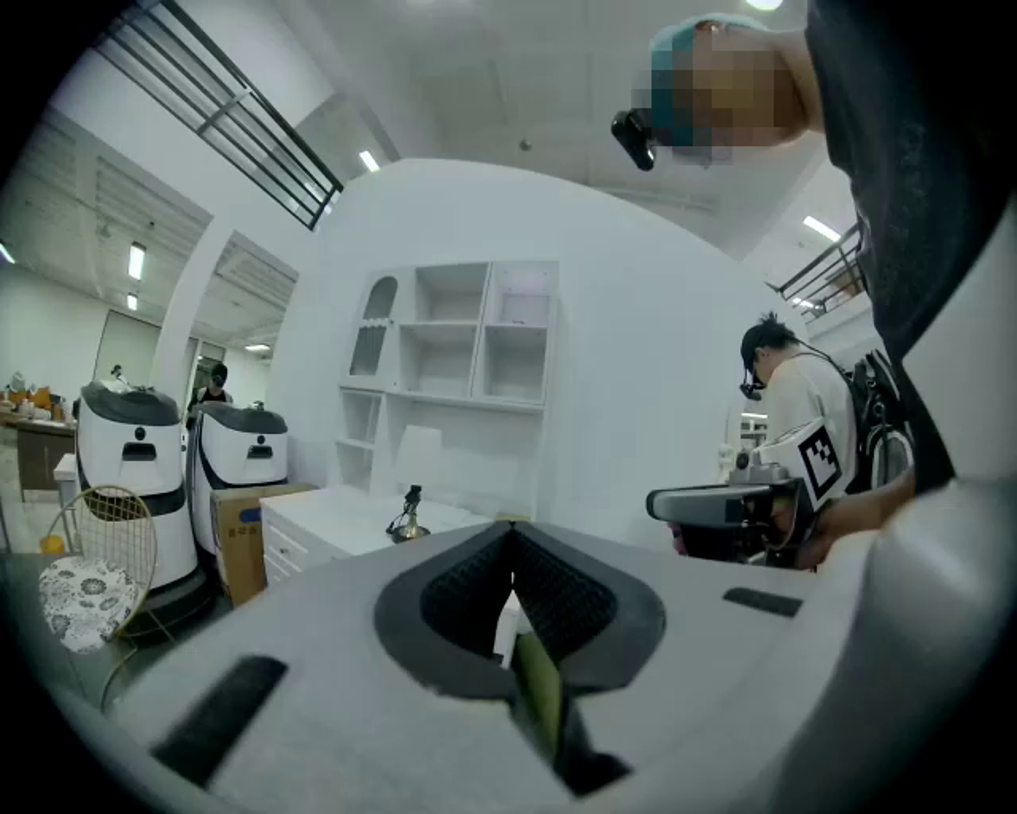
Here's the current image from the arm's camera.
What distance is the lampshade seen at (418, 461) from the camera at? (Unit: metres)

Around 0.692 metres.

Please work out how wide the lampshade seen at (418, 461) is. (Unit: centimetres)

Approximately 12.9 centimetres.

